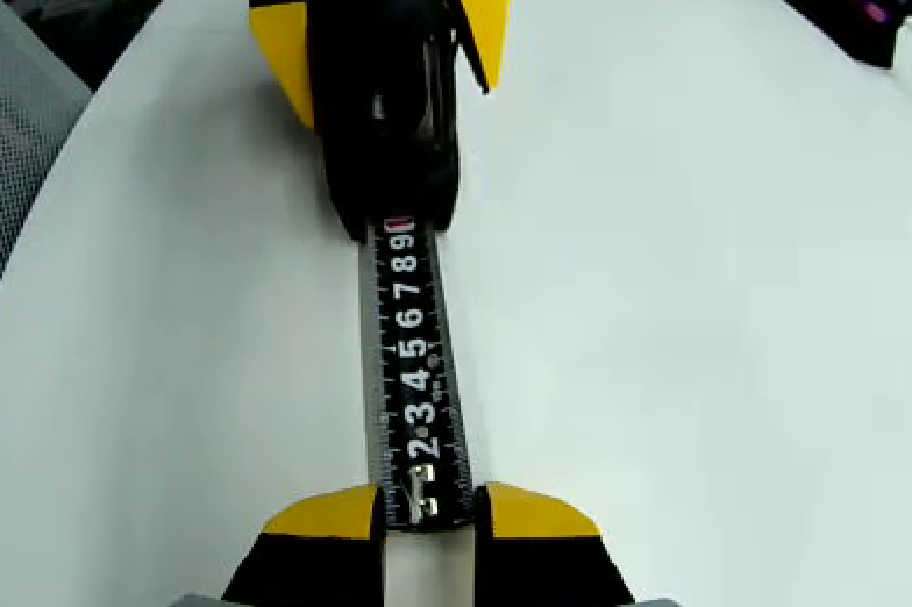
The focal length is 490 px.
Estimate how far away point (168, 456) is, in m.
0.131
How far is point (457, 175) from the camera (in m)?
0.167
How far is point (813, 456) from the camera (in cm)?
11.7
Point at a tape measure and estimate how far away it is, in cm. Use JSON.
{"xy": [417, 447], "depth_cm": 12.5}
